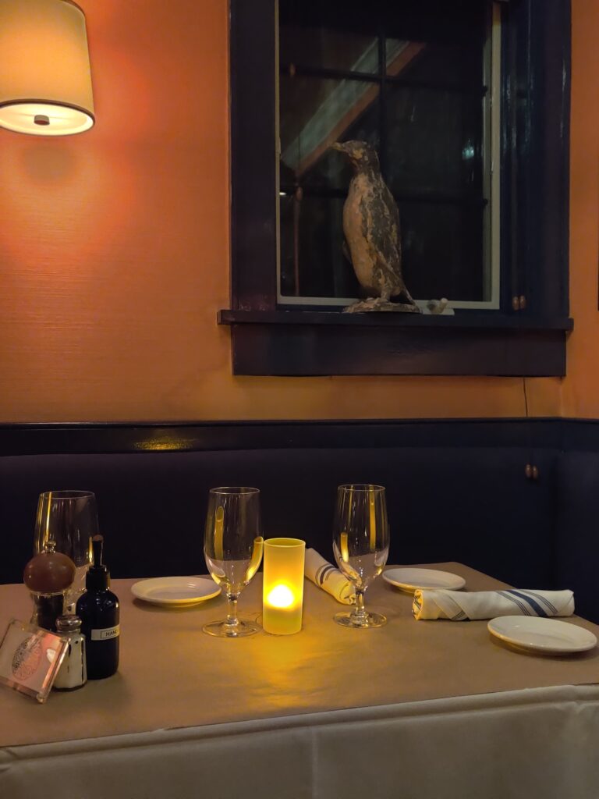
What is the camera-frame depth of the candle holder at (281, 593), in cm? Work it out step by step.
Edges: (284, 538), (281, 635)
Physical size parallel to the image plane ≈ 13.7 cm
Apparent size = √((284 − 281)² + (635 − 538)²) = 97 px
Focal length ≈ 620 px
Depth = focal length × physical size ÷ apparent size = 620 × 13.7 ÷ 97 = 87.6 cm
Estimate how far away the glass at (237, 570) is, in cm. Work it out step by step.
Edges: (234, 486), (233, 637)
Physical size parallel to the image plane ≈ 21.1 cm
Apparent size = √((234 − 233)² + (637 − 486)²) = 151 px
Depth = focal length × physical size ÷ apparent size = 620 × 21.1 ÷ 151 = 86.6 cm
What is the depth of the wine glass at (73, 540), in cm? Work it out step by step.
Edges: (81, 490), (69, 609)
Physical size parallel to the image plane ≈ 15.4 cm
Apparent size = √((81 − 69)² + (609 − 490)²) = 120 px
Depth = focal length × physical size ÷ apparent size = 620 × 15.4 ÷ 120 = 79.6 cm
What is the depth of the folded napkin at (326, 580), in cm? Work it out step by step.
Edges: (304, 559), (354, 599)
Physical size parallel to the image plane ≈ 11.3 cm
Apparent size = √((354 − 304)² + (599 − 559)²) = 64 px
Depth = focal length × physical size ÷ apparent size = 620 × 11.3 ÷ 64 = 109.5 cm
